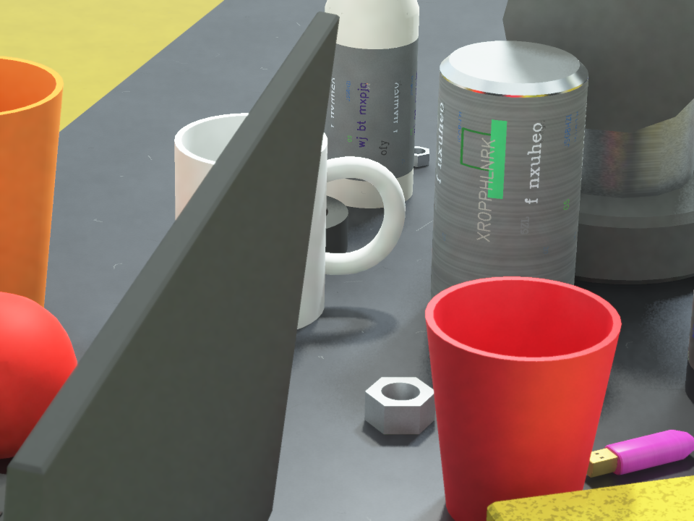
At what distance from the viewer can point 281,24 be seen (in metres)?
1.414

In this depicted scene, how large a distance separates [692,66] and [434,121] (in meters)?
0.267

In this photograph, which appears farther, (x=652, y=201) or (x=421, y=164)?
(x=421, y=164)

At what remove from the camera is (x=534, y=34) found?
1.028 metres

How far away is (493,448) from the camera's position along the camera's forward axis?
82.4 cm

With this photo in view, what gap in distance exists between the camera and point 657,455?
0.893 metres

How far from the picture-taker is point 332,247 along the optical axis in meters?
1.074

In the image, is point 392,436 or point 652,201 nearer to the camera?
point 392,436

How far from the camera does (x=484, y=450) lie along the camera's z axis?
826 millimetres

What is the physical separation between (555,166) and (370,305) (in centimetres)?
11.9

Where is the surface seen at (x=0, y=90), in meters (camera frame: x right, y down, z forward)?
(-0.159, -0.078, 1.013)

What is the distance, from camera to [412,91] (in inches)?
44.42

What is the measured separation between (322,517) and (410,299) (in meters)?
0.204

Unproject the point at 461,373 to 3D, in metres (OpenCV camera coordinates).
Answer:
(0.042, 0.042, 0.815)

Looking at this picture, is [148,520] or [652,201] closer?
[148,520]

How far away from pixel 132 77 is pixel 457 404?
1.788 ft

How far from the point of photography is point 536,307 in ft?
2.845
